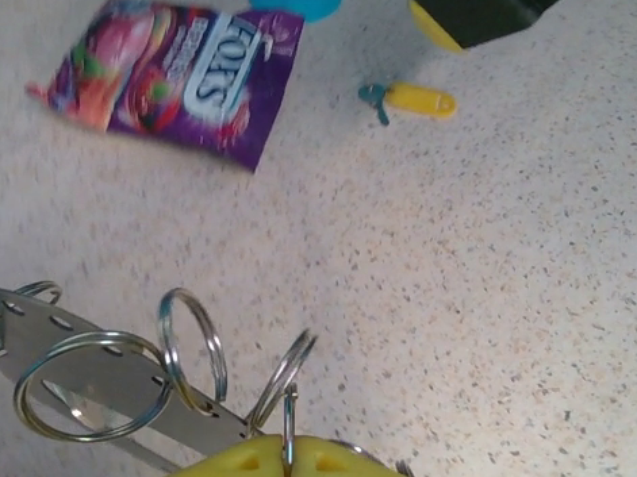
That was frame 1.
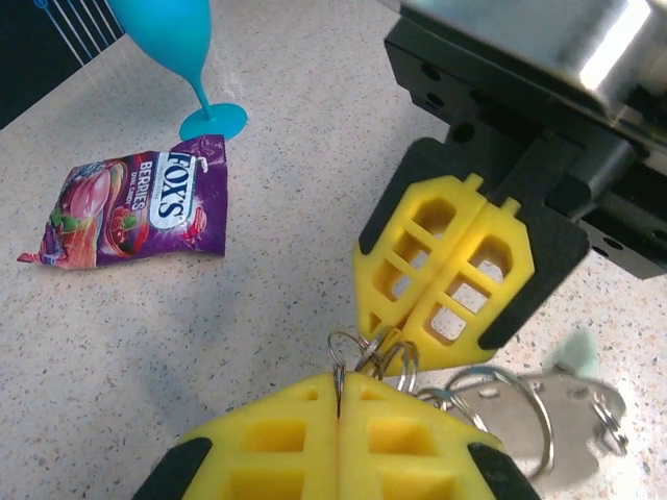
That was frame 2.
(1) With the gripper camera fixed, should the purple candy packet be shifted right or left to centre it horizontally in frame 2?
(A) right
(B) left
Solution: A
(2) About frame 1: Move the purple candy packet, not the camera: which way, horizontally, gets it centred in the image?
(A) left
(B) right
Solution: B
